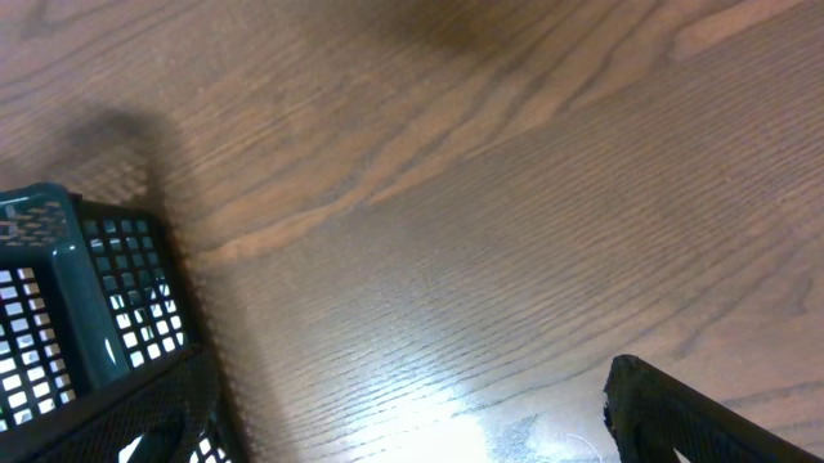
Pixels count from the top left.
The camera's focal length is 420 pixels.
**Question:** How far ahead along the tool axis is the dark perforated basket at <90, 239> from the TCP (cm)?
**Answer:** 15.0 cm

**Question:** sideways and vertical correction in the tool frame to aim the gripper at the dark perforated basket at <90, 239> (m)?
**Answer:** left 0.191 m, down 0.037 m

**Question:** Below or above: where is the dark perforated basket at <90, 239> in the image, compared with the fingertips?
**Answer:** above

